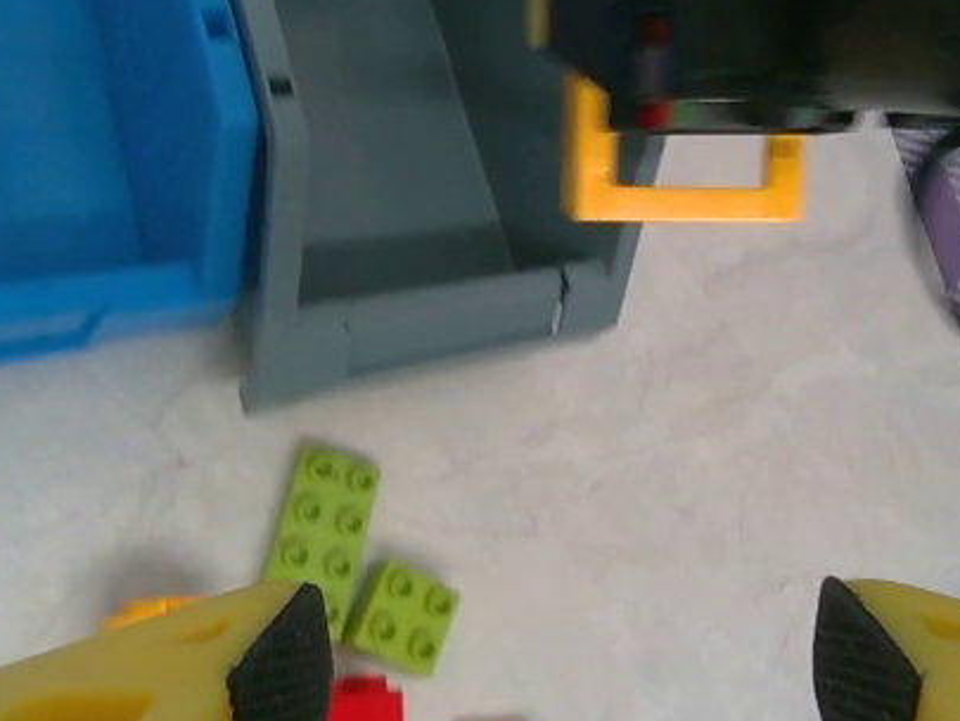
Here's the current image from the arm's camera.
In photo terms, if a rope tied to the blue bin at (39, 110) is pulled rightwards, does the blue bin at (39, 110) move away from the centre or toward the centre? toward the centre
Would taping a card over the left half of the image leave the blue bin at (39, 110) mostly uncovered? no
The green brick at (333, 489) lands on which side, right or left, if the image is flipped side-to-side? right
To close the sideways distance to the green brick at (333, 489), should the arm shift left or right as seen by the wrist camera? left
